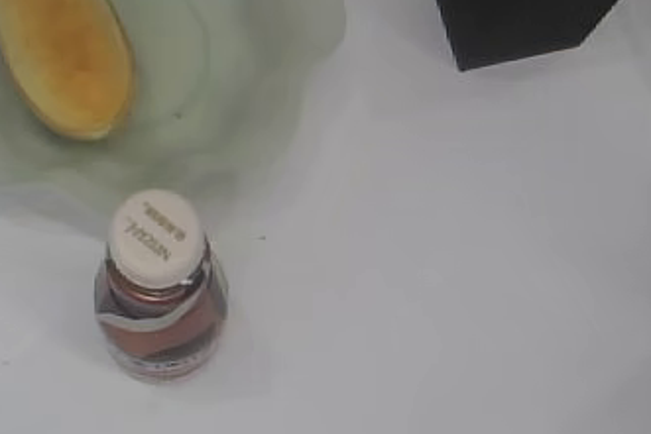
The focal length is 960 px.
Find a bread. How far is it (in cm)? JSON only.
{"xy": [59, 34], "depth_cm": 44.3}
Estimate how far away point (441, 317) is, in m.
0.49
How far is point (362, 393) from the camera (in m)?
0.48
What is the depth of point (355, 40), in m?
0.52
